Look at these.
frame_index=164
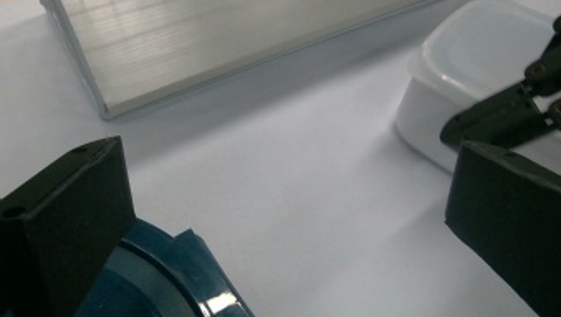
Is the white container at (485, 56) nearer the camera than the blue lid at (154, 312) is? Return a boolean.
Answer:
False
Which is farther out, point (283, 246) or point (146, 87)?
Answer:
Point (146, 87).
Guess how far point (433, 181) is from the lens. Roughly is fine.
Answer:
23 centimetres.
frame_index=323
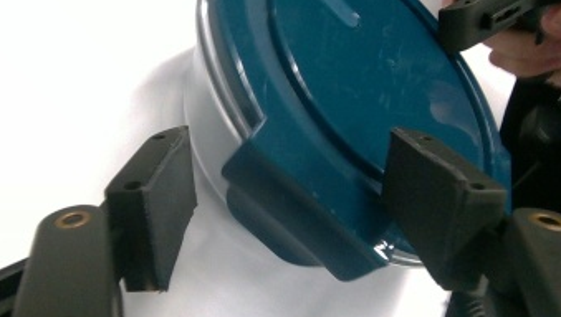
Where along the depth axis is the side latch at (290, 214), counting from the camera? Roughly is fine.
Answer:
10 centimetres.
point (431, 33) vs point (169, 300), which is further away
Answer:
Point (431, 33).
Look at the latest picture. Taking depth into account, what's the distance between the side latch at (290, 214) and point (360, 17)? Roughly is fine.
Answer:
10 centimetres.
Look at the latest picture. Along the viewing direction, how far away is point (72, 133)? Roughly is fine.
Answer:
13 centimetres.
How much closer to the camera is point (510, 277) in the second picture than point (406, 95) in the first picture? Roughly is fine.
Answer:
16 centimetres.
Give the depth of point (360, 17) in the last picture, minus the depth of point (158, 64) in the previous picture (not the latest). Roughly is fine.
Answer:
-11 centimetres.
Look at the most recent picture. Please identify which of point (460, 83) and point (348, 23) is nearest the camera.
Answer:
Point (348, 23).
